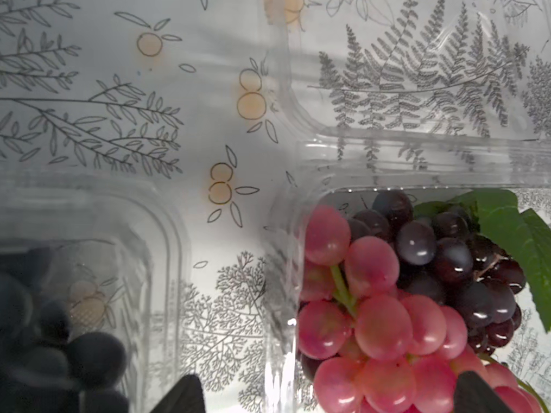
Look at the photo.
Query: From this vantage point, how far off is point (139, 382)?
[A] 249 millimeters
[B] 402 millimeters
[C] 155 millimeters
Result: [C]
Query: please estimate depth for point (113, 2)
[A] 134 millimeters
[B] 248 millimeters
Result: [A]
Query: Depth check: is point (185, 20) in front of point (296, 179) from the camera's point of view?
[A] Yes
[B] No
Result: [A]
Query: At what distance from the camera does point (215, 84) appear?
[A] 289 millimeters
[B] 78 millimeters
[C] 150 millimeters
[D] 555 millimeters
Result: [C]
